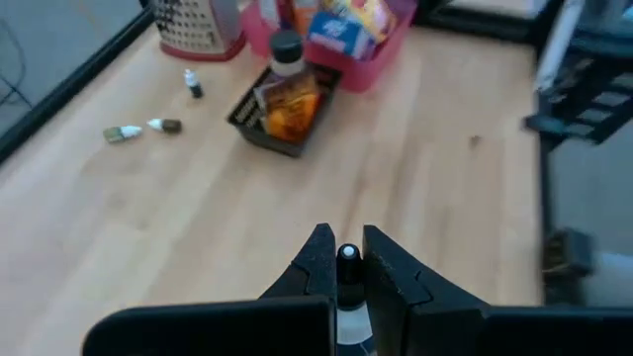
- For this image, determine the depth of the spot at pixel (x=276, y=153). (in centimeters)
- 45.8cm.
- Give me the depth of the spot at pixel (x=450, y=62). (in centimeters)
- 56.5cm.
- Of the two, the spot at pixel (x=422, y=182) and the spot at pixel (x=396, y=78), which is closest to the camera?
- The spot at pixel (x=422, y=182).
- Which is further into the scene, the spot at pixel (x=409, y=237) or the spot at pixel (x=535, y=52)?
- The spot at pixel (x=535, y=52).
- Less than 63cm between the lens and the spot at pixel (x=134, y=184)? (Y/N)
- Y.
- Can you measure the spot at pixel (x=409, y=237) to the spot at pixel (x=422, y=182)? (in centimeters)
- 8.5cm.
- Please compute the straight-line distance between the spot at pixel (x=134, y=184) and the spot at pixel (x=396, y=78). (in centimeters)
- 43.7cm.
